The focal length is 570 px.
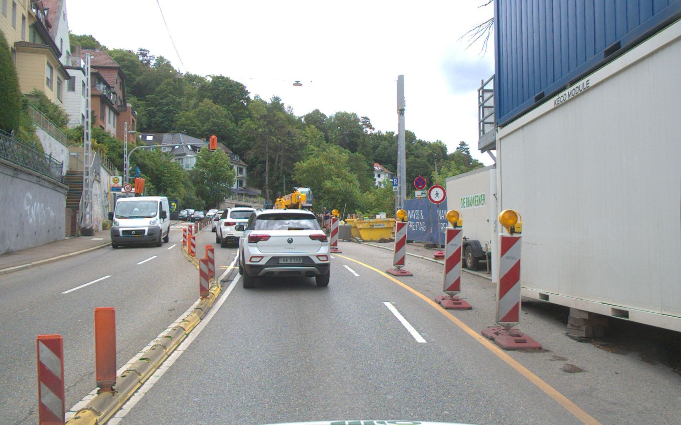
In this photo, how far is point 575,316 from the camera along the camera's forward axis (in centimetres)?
731

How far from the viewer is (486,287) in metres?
11.9

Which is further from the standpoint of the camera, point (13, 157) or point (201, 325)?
point (13, 157)

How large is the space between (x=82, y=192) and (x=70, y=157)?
3946 millimetres

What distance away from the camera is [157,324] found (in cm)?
797

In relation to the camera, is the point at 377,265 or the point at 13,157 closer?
the point at 377,265

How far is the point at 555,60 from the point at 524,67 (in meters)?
1.19

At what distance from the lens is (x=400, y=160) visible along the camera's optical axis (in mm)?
33513

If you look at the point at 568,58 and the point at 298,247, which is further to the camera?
the point at 298,247

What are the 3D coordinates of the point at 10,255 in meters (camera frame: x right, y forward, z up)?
(-11.49, 19.61, -1.50)

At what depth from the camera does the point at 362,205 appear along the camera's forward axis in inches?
2862

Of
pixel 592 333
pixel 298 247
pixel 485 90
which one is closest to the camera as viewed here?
pixel 592 333

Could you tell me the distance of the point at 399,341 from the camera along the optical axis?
6896 millimetres

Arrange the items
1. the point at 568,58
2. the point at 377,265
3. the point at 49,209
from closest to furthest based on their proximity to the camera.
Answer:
the point at 568,58, the point at 377,265, the point at 49,209

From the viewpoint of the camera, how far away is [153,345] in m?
6.62

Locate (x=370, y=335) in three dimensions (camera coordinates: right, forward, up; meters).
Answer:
(0.31, 7.23, -1.53)

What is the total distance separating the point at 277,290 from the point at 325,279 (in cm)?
96

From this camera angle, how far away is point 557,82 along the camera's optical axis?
7864mm

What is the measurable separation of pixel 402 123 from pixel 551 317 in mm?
25851

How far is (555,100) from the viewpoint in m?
8.01

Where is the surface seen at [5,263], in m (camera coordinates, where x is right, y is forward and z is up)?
(-10.10, 17.00, -1.55)

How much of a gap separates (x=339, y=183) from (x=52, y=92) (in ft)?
110

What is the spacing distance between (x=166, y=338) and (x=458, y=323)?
3810 mm
